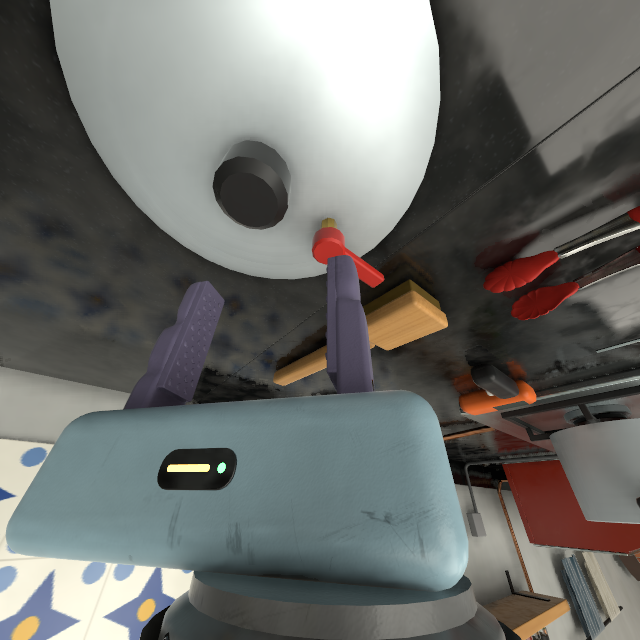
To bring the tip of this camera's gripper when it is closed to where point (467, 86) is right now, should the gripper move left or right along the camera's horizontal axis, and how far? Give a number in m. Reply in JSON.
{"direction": "right", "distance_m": 0.076}

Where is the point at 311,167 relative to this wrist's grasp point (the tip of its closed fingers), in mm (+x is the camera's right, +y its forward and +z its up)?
(-9, 31, 67)

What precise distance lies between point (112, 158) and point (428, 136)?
0.19 m

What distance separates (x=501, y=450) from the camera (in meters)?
0.99

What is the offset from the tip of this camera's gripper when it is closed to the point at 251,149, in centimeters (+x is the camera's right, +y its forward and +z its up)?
(-3.9, 1.0, 6.3)

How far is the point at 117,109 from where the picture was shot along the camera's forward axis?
13.1 cm

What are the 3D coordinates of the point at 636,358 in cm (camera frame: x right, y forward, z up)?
(47.3, 37.7, -5.8)

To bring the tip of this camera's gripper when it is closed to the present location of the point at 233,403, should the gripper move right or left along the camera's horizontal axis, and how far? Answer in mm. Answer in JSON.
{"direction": "left", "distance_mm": 27}

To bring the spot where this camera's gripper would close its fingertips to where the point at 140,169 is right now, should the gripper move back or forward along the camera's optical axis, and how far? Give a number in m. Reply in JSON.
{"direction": "forward", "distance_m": 0.038}

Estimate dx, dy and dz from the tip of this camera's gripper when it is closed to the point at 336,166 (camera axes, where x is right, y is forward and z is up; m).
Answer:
(0.005, 0.032, 0.068)

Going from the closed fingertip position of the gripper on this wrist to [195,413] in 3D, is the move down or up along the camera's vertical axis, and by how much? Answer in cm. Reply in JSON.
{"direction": "down", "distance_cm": 4.7}

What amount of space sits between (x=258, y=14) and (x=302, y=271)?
0.15m

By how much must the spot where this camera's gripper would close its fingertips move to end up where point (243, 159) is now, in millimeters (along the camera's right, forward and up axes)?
(-41, 4, 54)

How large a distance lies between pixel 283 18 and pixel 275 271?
0.486 feet

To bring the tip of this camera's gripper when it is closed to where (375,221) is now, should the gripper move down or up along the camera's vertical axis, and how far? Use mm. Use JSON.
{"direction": "up", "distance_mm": 49}

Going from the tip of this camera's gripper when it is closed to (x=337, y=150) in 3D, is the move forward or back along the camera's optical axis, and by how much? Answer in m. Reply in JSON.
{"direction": "forward", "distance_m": 0.025}

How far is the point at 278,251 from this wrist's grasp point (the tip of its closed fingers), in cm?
9.8

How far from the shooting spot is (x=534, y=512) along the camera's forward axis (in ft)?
3.31

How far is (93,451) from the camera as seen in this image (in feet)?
0.21

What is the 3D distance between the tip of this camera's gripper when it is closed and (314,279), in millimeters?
144
